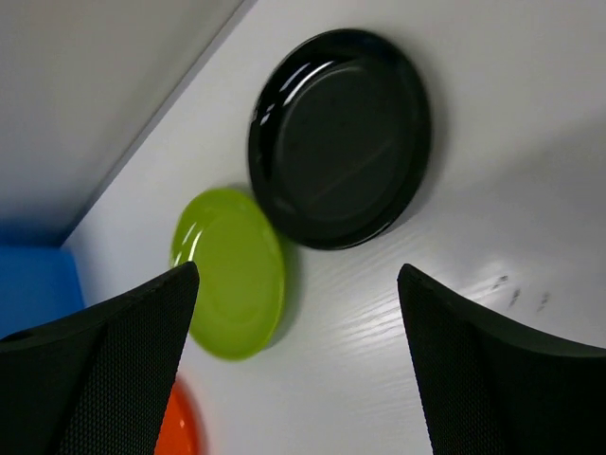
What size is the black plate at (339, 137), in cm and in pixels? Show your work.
True size ≈ 14.8 cm
Edge pixels: (339, 29), (339, 249)
Size in pixels = 249 - 29 = 220 px
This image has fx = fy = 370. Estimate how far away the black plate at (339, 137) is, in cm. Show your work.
Distance = focal length · true size / size in pixels = 370 · 14.8 / 220 = 24.9 cm
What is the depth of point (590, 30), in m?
0.182
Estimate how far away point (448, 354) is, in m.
0.095
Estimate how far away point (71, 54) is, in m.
0.322
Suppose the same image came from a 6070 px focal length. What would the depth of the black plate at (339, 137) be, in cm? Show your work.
Distance = focal length · true size / size in pixels = 6070 · 14.8 / 220 = 408.3 cm
